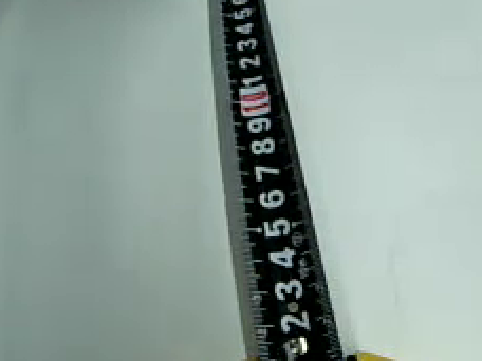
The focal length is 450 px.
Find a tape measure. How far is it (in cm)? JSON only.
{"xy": [299, 351], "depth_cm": 11.8}
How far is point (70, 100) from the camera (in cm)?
18.4
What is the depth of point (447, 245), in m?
0.147
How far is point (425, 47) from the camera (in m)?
0.194
